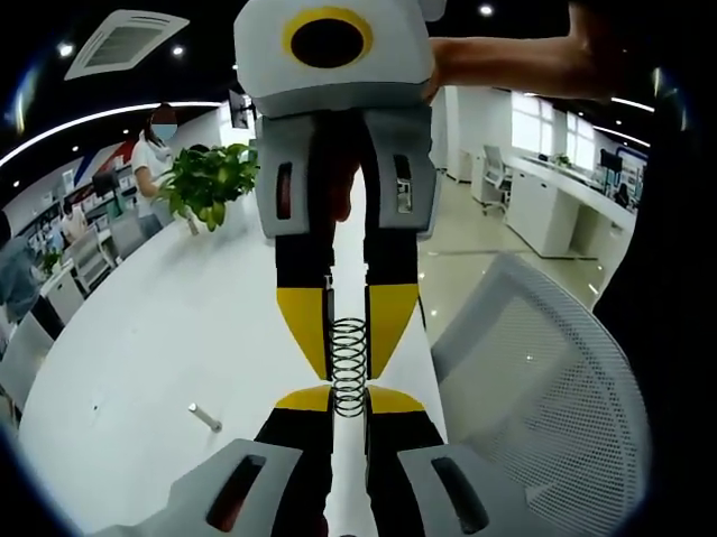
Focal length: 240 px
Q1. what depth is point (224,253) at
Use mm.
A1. 605 millimeters

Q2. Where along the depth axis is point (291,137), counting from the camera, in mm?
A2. 93 millimeters

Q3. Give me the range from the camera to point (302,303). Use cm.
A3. 9.7 centimeters

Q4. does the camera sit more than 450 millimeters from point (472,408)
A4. no

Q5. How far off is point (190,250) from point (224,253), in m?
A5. 0.200 meters

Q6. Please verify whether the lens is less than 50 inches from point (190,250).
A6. yes

